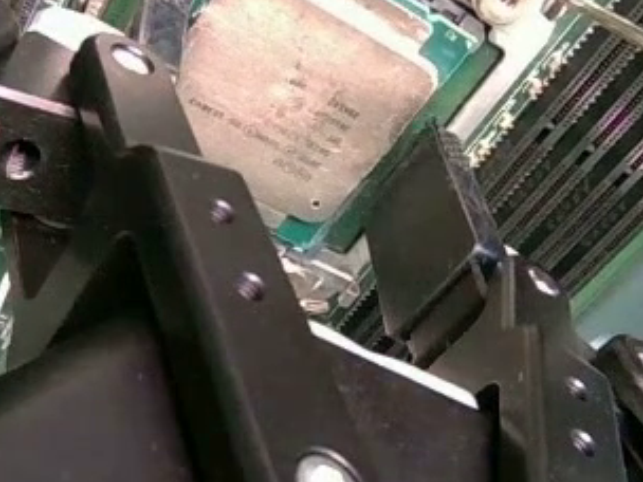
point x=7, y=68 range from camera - 11 centimeters.
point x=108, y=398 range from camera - 7 centimeters.
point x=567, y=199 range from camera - 18 centimeters.
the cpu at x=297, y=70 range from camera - 14 centimeters.
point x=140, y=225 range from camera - 9 centimeters.
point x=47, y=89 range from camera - 11 centimeters.
